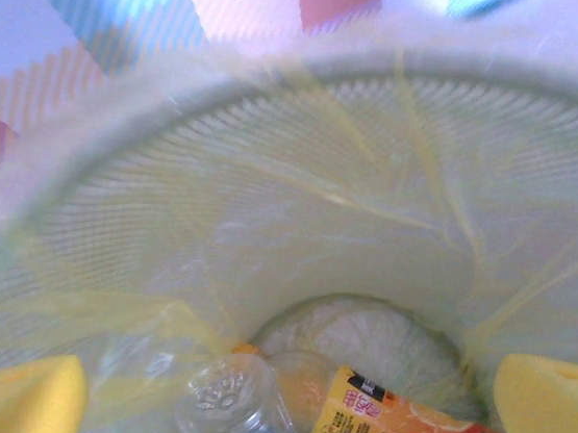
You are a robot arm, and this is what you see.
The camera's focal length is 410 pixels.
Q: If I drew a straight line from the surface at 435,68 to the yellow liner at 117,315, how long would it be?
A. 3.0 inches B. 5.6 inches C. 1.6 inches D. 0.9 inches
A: B.
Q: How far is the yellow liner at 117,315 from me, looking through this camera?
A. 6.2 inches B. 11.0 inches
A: A.
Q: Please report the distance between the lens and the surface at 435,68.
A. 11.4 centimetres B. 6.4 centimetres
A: A.
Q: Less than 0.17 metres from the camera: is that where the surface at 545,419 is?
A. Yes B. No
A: A.
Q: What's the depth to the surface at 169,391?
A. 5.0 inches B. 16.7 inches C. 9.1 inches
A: C.
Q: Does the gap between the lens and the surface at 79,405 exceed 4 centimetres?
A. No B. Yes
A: B.
